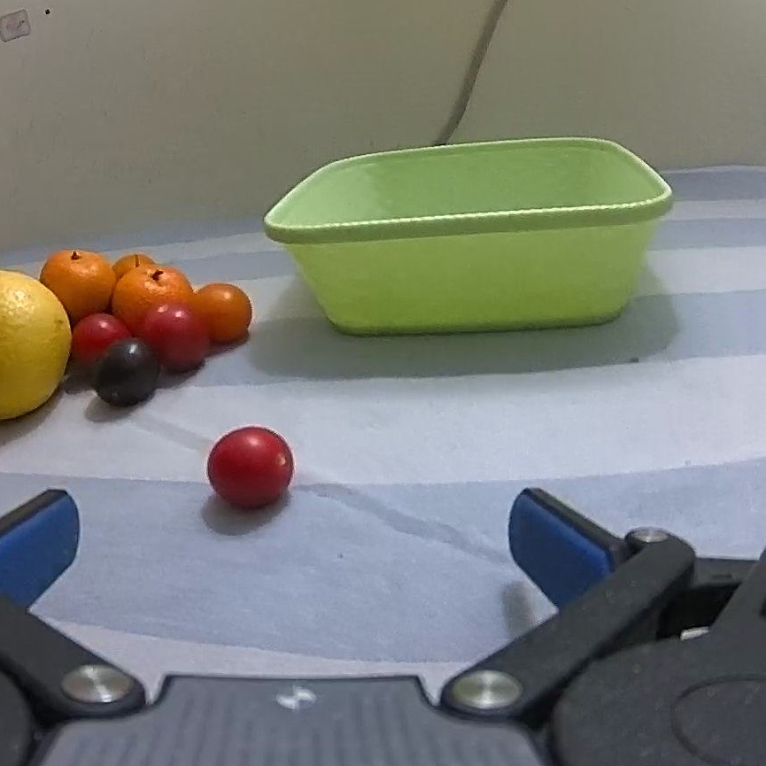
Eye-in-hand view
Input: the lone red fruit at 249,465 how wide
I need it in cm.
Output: I'd estimate 2.6 centimetres.
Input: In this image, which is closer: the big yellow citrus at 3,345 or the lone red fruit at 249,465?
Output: The lone red fruit sits closer.
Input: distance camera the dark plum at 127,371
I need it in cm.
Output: That's 25.6 centimetres.
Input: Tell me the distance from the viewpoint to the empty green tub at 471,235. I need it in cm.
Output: The camera is 23.6 centimetres from the empty green tub at 471,235.
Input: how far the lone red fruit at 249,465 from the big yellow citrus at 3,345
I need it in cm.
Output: Approximately 12.4 centimetres.
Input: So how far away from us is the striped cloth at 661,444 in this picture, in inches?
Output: Maybe 7.1 inches.
